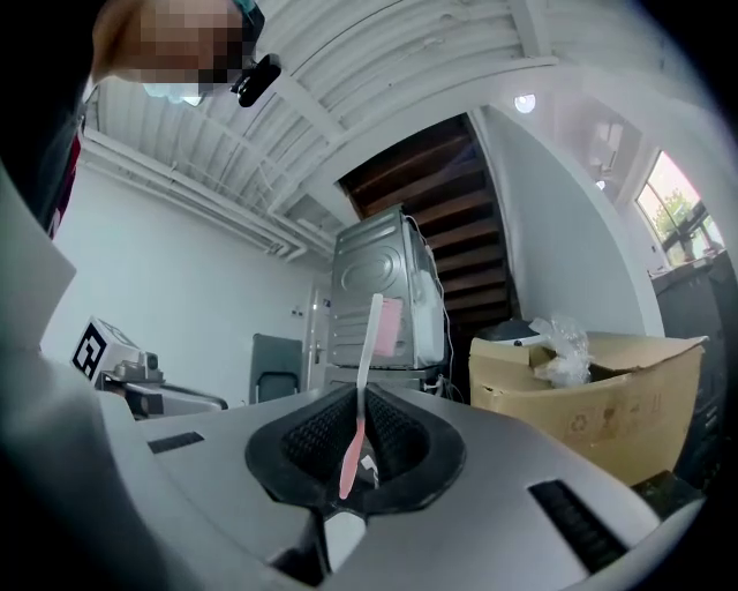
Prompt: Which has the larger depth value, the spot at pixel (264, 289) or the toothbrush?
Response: The spot at pixel (264, 289)

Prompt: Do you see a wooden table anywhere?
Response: No

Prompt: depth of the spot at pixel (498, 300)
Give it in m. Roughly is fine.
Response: 1.7 meters

